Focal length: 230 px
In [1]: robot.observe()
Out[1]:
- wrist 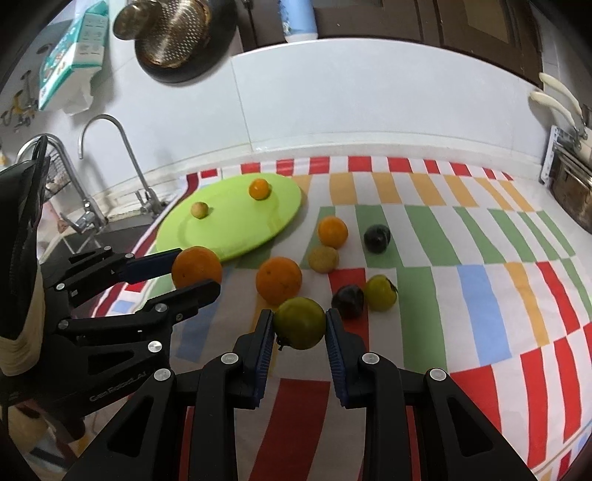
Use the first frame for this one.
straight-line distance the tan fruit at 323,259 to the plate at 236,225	142 millimeters.
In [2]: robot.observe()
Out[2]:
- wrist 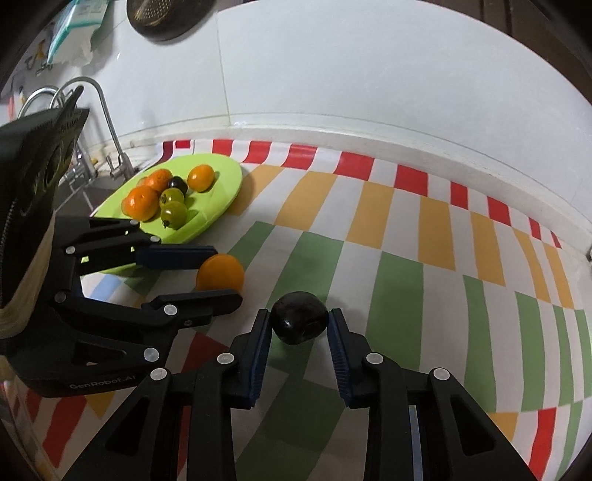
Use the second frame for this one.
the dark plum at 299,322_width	29 millimeters.
